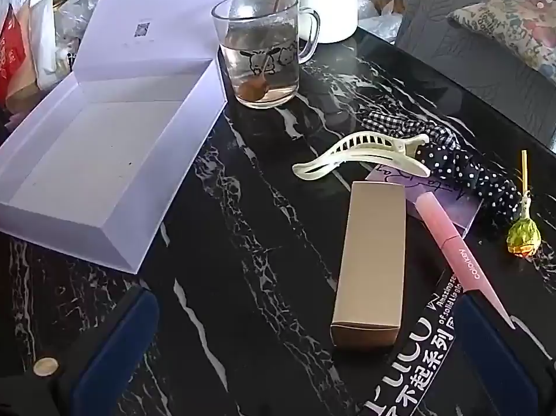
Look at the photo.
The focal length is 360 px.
- For the white box seen at 87,176 to come early in a sideways sweep across the picture, which side should the sweep start on, right or left?
- left
- Would the white box seen at 87,176 sit on the right once the photo is rotated through 180 degrees?
- yes
